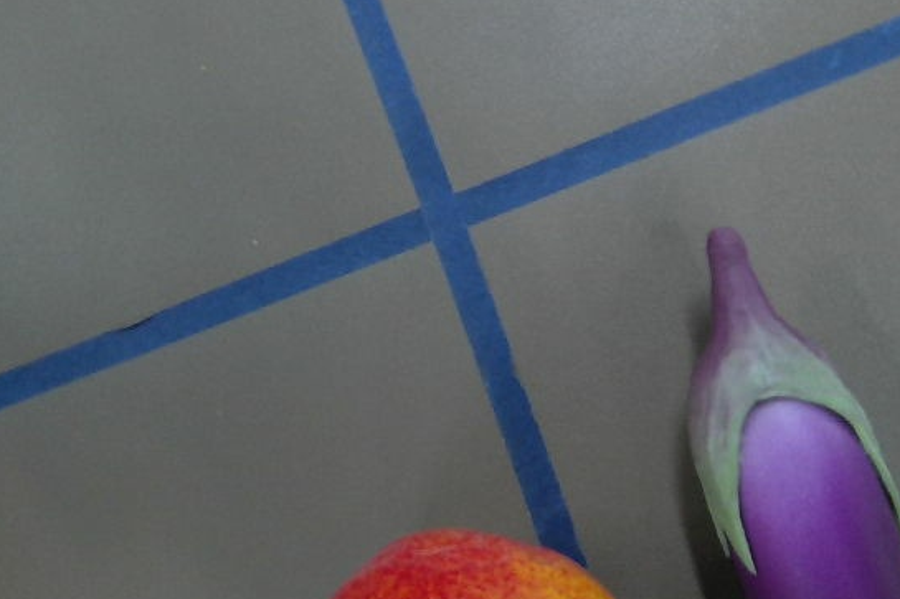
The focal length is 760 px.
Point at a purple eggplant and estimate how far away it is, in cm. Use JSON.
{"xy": [834, 556], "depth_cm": 15.9}
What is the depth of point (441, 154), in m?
0.211
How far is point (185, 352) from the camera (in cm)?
21.7
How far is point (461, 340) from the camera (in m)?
0.206
